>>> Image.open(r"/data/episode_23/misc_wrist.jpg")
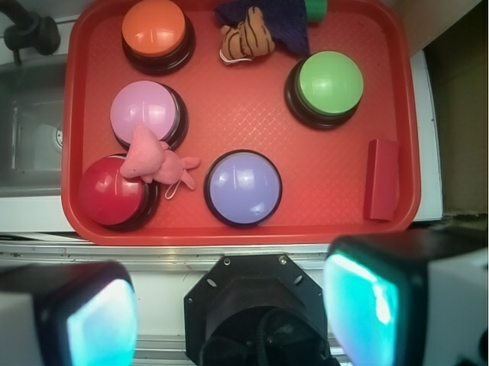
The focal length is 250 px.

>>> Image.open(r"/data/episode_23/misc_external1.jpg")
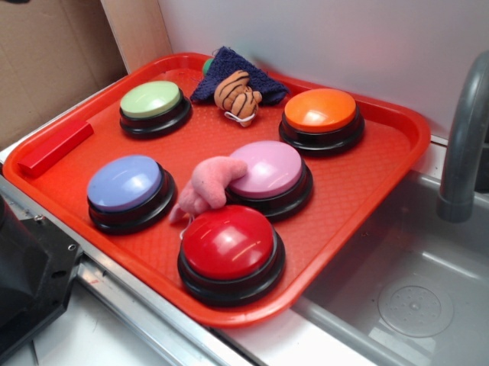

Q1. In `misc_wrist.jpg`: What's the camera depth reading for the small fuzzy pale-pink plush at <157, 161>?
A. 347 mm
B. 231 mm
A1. B

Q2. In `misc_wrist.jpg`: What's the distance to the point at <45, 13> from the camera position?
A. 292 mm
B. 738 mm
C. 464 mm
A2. A

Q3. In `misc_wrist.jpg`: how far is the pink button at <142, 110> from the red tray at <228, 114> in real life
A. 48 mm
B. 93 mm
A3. B

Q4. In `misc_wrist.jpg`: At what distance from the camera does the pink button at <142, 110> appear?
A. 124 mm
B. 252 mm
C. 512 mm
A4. B

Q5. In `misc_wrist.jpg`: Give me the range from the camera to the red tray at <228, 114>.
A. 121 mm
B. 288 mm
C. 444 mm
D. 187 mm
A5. B

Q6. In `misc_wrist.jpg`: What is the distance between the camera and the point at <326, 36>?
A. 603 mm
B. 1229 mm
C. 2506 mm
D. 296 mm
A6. D

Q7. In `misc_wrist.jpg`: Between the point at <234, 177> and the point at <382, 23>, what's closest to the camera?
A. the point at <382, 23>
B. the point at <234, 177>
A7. B

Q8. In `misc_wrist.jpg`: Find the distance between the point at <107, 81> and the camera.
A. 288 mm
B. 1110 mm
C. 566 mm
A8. A

